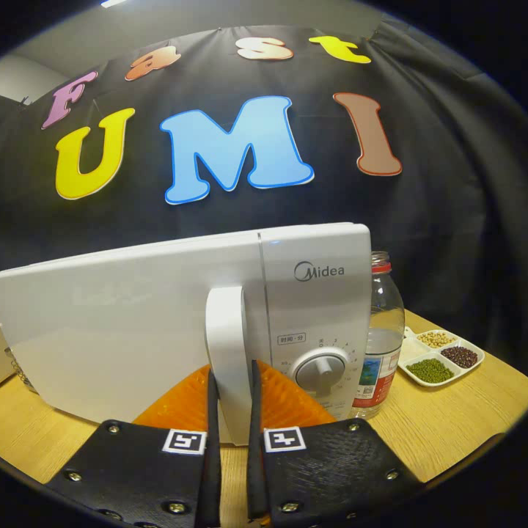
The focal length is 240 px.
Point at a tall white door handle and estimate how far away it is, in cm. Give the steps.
Location: (228, 352)
Edges: (211, 368), (249, 364)
Size in pixels = √((249 − 211)² + (368 − 364)²) = 38 px
True size ≈ 2.0 cm
Distance = focal length × true size / size in pixels = 240 × 2.0 / 38 = 12.6 cm
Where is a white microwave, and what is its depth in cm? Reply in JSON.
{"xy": [140, 330], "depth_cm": 14.9}
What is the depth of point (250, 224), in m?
0.505
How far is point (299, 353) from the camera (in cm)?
15.0
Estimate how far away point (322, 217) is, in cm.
48.6
